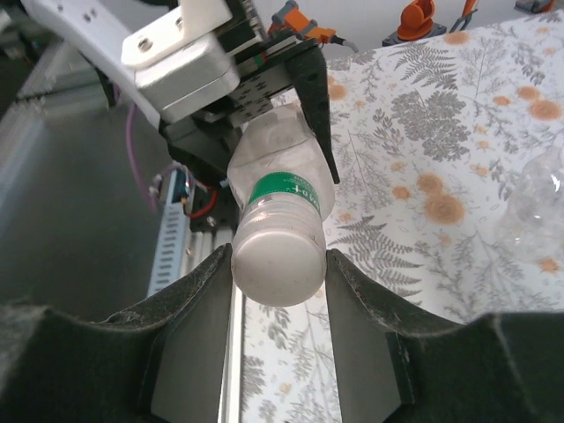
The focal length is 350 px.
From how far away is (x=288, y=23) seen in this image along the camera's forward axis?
664 mm

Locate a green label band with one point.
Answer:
[284,187]

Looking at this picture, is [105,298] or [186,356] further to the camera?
[105,298]

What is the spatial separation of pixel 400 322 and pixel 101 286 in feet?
1.631

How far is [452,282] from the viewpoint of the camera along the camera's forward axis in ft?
1.241

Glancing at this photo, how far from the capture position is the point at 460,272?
38.2 centimetres

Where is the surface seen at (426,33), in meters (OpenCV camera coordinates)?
(0.287, -0.353, 0.689)

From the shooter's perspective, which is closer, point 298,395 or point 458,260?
point 298,395

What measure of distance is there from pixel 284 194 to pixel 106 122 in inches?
26.36

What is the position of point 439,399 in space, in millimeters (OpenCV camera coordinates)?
(22, 27, 49)

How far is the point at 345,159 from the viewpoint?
509mm

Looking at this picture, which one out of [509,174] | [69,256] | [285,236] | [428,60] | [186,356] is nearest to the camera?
[186,356]

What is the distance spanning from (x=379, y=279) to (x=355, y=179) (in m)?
0.151

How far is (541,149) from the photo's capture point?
0.447 metres

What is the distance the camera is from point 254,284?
143 millimetres

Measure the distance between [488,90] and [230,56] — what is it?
1.681ft

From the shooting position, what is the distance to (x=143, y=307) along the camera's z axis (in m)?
0.082

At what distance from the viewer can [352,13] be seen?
2.148ft

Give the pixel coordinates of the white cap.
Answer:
(278, 259)
